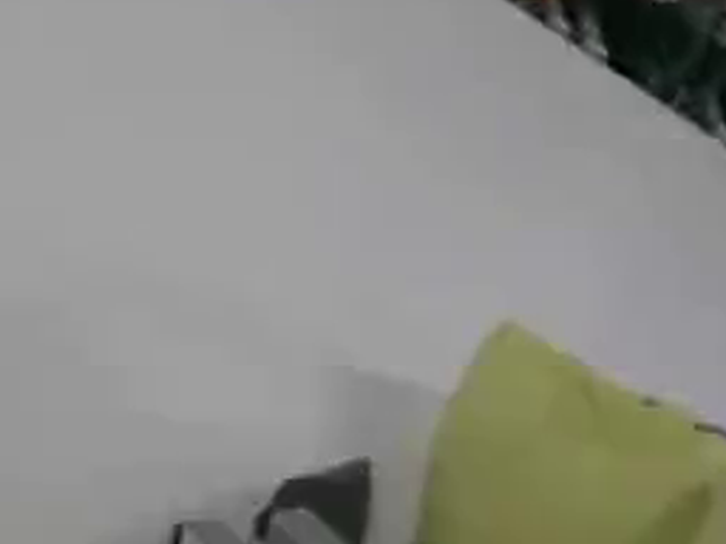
Looking at this photo, what's the depth of the surface at (4, 349) (cm)? Leave out the unit.
20.5
In the actual world, the surface at (440, 222) is how far from the surface at (126, 247) (cm)? Leave out the unit.
11.4
Checking: how far is the surface at (562, 143) from my camera right now (cm)? Leave out the unit.
40.8
What's the range from the camera to the surface at (531, 216) (cm)? Leave out the unit.
35.1
Along the viewing direction, how far away is the surface at (676, 69) (cm)? Leave out the unit.
122.0
Give me the range from the camera to the surface at (319, 66). Give it in cm. Leave out the unit.
34.4
